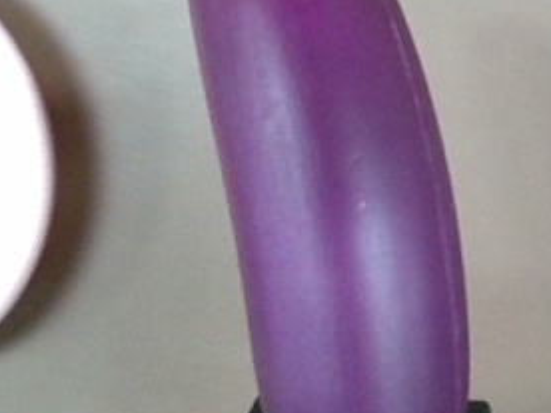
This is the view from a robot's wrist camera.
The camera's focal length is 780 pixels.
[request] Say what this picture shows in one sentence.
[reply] A close-up of a long, glossy purple eggplant above a plain pale surface, with part of a whitish round object at the left edge.
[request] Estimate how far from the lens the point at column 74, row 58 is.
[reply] The point at column 74, row 58 sits about 369 millimeters away.
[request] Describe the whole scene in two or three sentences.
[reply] A shiny purple eggplant fills the middle of the view, running from the top edge to the bottom edge. Behind it is a plain greyish-beige surface, and the curved edge of a pale, pinkish-white object casts a shadow at the left. Small dark parts, likely the gripper's, show at the bottom on either side of the eggplant.
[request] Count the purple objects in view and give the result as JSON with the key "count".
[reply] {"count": 1}
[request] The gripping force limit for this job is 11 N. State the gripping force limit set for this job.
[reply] 11 N
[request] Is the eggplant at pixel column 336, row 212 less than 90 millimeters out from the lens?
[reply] no
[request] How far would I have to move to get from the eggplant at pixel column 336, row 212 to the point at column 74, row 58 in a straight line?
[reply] Straight line: 278 millimeters.
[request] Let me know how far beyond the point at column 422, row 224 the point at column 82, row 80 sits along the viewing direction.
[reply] Estimated 248 millimeters.
